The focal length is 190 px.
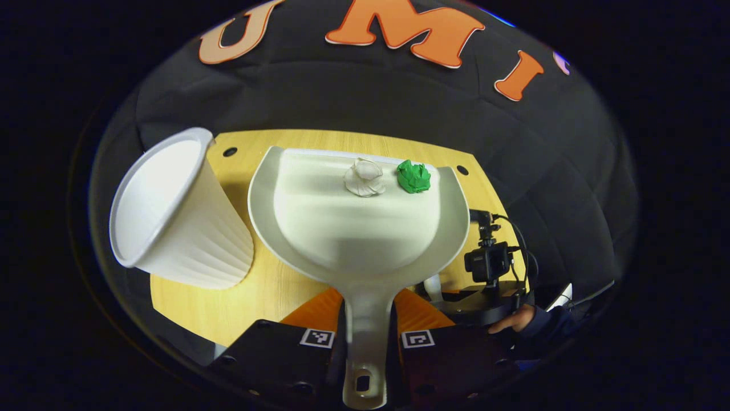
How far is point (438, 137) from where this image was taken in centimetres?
64.8

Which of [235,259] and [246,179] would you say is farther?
[246,179]

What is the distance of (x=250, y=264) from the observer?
27.5 cm

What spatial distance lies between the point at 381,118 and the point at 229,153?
0.547 m

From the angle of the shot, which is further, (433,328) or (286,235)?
(286,235)

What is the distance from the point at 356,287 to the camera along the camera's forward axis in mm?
113

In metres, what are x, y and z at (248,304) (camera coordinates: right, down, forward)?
(-0.215, 0.204, 0.236)

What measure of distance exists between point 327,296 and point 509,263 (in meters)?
0.258

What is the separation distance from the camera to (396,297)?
0.111m

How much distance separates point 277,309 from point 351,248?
0.774ft

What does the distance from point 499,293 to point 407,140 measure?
2.156ft

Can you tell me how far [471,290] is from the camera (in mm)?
235

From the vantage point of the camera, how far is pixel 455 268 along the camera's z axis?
0.366m

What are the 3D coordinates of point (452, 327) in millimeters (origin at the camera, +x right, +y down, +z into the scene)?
(44, 69, 64)

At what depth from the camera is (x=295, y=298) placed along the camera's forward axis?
272mm

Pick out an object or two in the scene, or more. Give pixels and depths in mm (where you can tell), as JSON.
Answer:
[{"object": "green paper wad", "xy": [413, 177]}, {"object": "white dustpan", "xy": [354, 228]}, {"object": "white paper wad", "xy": [363, 177]}, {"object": "wooden table", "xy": [268, 291], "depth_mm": 263}, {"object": "white ribbed garbage bin", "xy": [177, 222]}]

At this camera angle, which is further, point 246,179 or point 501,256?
point 246,179

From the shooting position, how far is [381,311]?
9.6 centimetres
